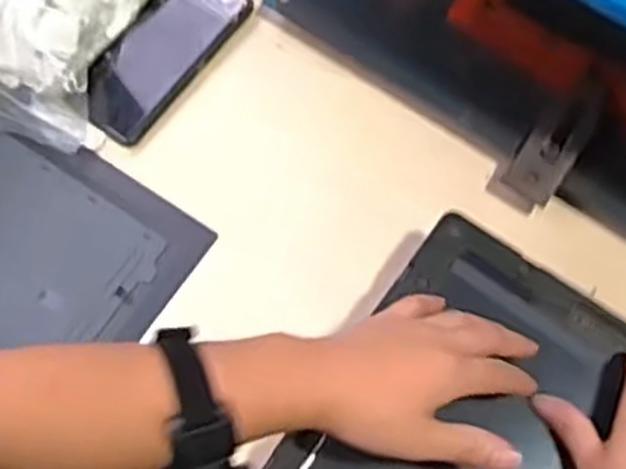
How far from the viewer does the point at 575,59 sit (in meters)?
0.640

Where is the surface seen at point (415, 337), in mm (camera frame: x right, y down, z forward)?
(57, 58, 480)

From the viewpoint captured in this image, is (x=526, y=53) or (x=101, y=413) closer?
(x=101, y=413)

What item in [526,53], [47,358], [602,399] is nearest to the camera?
[47,358]

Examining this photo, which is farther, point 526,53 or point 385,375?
point 526,53

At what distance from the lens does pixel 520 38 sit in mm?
659

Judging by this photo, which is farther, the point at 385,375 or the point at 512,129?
the point at 512,129

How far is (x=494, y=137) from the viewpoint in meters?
0.677

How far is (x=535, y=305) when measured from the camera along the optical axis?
57.3 centimetres

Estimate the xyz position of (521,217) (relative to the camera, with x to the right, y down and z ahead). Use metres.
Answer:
(0.162, -0.012, 0.673)

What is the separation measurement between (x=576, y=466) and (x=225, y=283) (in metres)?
0.286

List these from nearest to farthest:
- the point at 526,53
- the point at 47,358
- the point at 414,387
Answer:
the point at 47,358
the point at 414,387
the point at 526,53

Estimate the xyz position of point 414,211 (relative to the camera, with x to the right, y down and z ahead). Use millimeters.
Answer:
(78, -17, 673)

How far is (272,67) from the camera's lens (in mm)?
708

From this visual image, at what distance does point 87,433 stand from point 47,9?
376 millimetres

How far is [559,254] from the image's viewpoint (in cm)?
66.5

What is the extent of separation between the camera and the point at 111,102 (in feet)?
2.286

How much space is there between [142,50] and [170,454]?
1.279 feet

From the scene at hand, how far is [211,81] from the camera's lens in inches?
27.71

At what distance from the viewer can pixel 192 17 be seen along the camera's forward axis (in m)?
0.719

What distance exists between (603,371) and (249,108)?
0.334 m

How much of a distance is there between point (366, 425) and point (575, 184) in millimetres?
316

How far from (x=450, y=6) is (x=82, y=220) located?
326mm
